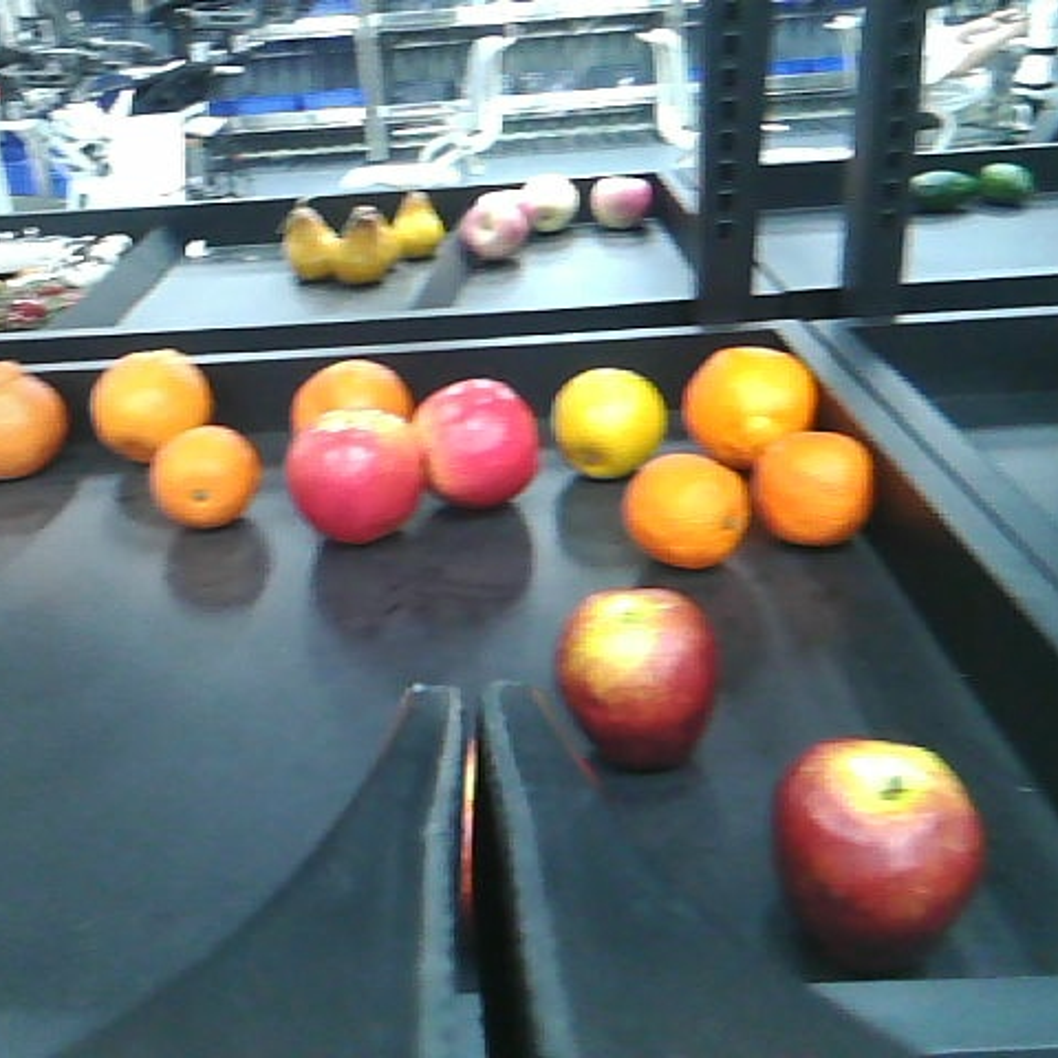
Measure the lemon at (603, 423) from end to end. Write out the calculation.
Physical size ≈ 8.7 cm
Endpoints: (552, 423), (666, 423)
Apparent size = 666 − 552 = 114 px
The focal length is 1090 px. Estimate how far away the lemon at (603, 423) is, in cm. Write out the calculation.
Depth = focal length × physical size ÷ apparent size = 1090 × 8.7 ÷ 114 = 83.2 cm
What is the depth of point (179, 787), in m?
0.54
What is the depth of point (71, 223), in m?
1.74
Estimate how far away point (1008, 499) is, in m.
0.62
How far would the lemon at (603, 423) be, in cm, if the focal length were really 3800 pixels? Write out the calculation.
Depth = focal length × physical size ÷ apparent size = 3800 × 8.7 ÷ 114 = 290.0 cm
